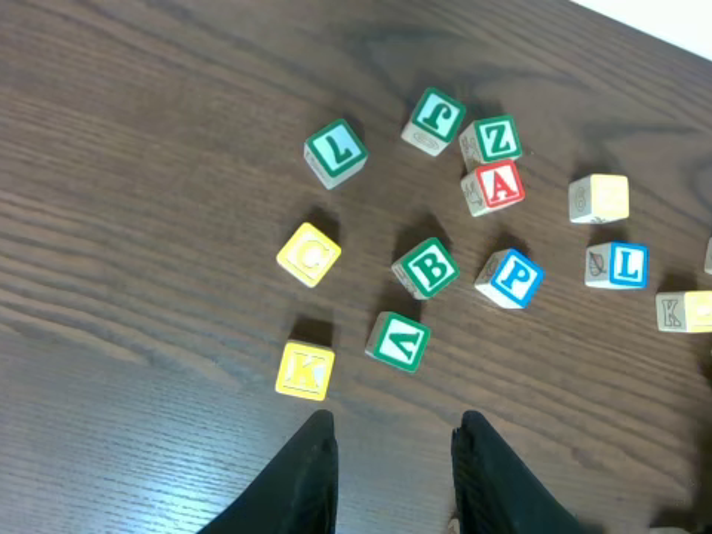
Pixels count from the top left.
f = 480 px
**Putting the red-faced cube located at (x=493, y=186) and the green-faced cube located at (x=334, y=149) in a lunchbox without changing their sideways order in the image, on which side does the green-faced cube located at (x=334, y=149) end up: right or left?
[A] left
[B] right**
A

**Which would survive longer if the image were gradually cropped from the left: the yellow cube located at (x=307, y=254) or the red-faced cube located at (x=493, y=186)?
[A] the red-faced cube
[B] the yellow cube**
A

